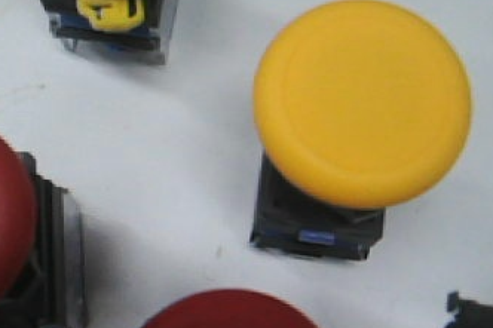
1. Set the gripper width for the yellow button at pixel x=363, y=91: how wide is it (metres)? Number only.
0.037
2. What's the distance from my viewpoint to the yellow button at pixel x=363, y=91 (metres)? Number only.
0.125
